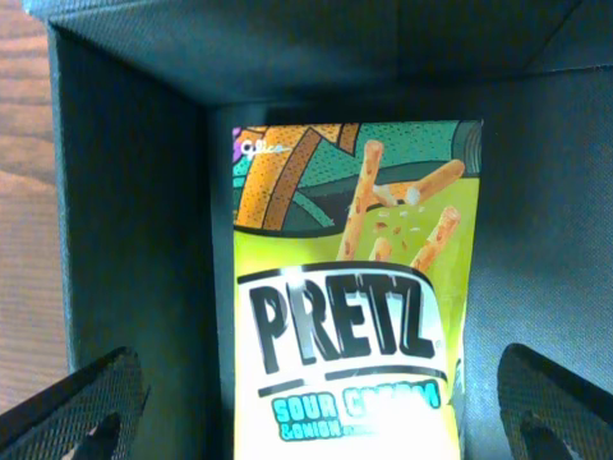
If I'm looking through this camera, how far away is the spot at (234, 138) (inches)? Roughly is fine. Just the number.
5

What distance is the spot at (82, 334) from the camera at (inches)? Roughly is fine. Just the number.
4

Checking: how far is the spot at (271, 205) from my camera right now (inches)? Roughly is fine. Just the number.
5

Find the depth of the spot at (568, 284). (in inches) Roughly is fine. Just the number.
6

Find the real distance, not the image one, between the spot at (568, 284) and the spot at (234, 138). (in inches) Roughly is fine. Just the number.
5

From where the camera stands, is the spot at (196, 124) or the spot at (530, 398) closer?
spot at (530, 398)

